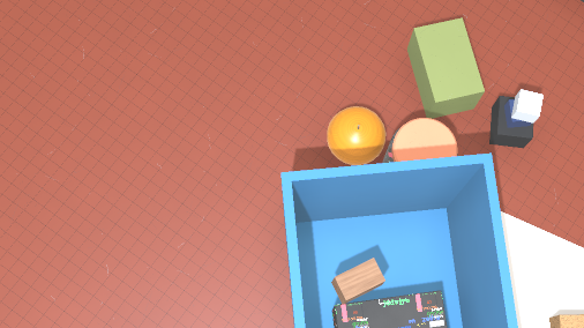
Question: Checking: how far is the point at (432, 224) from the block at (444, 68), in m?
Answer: 0.183 metres

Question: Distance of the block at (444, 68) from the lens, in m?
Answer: 1.010 metres

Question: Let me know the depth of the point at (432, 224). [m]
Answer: 1.028 metres

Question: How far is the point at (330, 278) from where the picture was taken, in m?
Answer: 1.014 metres

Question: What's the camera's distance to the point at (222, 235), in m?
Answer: 1.033 metres

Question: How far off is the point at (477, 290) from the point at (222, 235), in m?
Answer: 0.305 metres

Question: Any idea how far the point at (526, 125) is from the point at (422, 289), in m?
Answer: 0.226 metres

